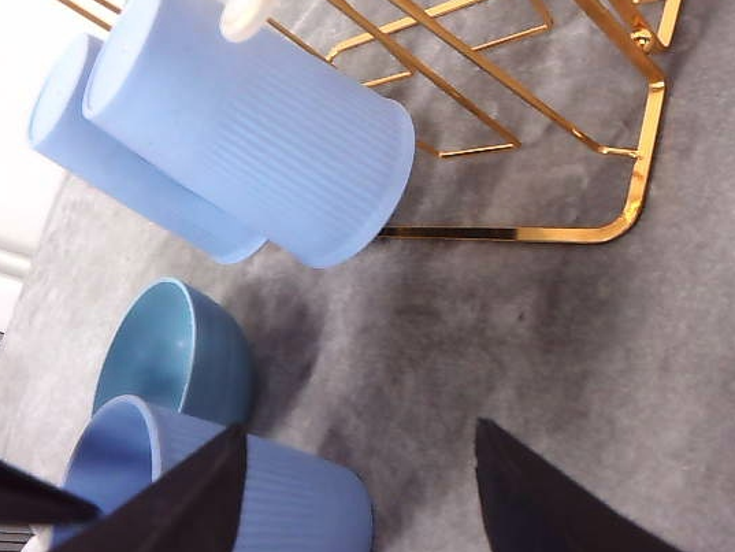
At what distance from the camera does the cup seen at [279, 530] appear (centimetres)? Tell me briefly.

The cup seen at [279, 530] is at a depth of 21.6 centimetres.

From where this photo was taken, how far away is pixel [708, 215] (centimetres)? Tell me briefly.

From where the picture was taken, pixel [708, 215] is about 20.0 centimetres away.

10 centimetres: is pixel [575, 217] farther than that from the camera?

Yes.

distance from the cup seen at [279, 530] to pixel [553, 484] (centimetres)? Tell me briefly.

Between the cup seen at [279, 530] and pixel [553, 484], the distance is 14.8 centimetres.

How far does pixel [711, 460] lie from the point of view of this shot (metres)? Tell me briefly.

Seen from the camera, pixel [711, 460] lies at a depth of 0.177 metres.

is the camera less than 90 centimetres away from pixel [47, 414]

Yes.

